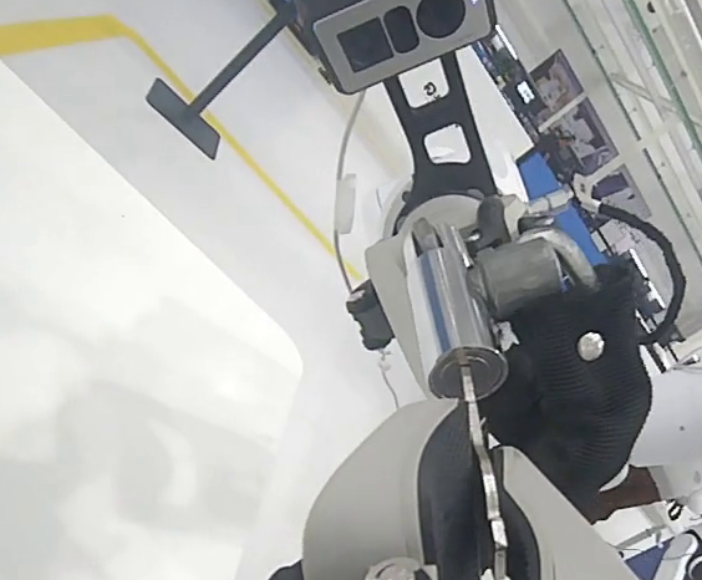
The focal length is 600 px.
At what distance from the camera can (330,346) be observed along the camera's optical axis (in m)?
2.55

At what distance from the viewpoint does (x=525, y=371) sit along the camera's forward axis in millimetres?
155

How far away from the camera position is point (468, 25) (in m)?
0.24

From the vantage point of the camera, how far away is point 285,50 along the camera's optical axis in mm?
4430

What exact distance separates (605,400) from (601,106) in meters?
6.79

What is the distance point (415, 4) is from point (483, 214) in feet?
0.25

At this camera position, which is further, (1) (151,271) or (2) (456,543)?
(1) (151,271)

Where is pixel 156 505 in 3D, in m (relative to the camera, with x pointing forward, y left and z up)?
(0.443, 0.143, -0.154)

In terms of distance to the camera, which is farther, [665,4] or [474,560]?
[665,4]

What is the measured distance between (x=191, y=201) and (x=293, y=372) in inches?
72.06

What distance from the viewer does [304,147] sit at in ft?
12.20

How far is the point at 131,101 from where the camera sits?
8.240 ft

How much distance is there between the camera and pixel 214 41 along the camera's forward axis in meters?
3.54

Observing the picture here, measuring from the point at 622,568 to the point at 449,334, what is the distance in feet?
0.23

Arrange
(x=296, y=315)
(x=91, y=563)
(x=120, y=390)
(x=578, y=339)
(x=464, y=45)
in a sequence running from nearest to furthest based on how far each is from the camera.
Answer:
(x=578, y=339)
(x=464, y=45)
(x=91, y=563)
(x=120, y=390)
(x=296, y=315)

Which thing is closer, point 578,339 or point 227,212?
point 578,339

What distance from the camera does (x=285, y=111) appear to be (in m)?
3.80

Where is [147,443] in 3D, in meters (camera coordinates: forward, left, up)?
(0.478, 0.156, -0.116)

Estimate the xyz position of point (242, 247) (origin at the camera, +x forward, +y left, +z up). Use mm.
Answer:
(2486, 400, 149)

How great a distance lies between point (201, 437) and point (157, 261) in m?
0.20

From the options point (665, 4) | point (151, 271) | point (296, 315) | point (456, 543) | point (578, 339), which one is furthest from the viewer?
point (665, 4)

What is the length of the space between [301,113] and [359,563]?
406.8 centimetres

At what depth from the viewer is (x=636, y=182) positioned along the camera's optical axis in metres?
6.26
